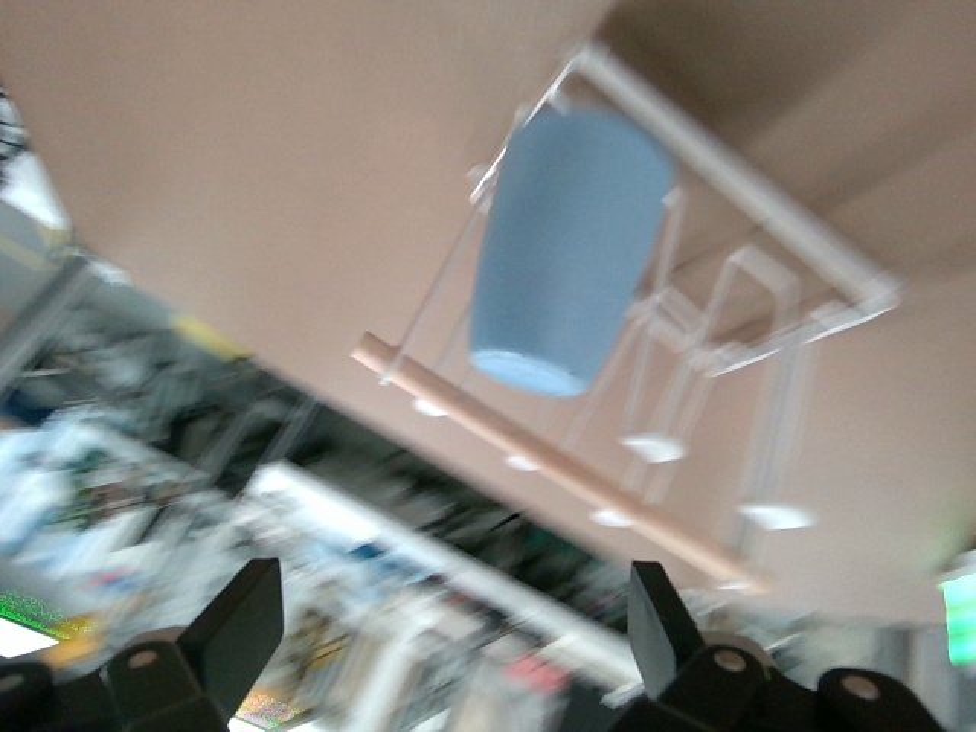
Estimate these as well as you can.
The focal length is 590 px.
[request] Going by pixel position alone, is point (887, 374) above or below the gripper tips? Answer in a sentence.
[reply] Point (887, 374) appears above the gripper tips in the picture.
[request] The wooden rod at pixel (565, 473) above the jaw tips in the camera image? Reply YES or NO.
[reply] YES.
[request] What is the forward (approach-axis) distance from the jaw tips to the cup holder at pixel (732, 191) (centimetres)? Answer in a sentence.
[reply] Ignoring sideways offset, the cup holder at pixel (732, 191) is ahead of the fingertips along the tool axis by 17.4 cm.
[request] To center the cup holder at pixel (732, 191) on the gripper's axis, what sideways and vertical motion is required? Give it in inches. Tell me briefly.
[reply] It's 5.6 in to the right and 5.8 in up.
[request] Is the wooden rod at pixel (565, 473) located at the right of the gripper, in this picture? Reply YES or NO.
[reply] YES
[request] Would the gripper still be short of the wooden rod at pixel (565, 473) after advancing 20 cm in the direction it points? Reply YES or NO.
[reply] NO
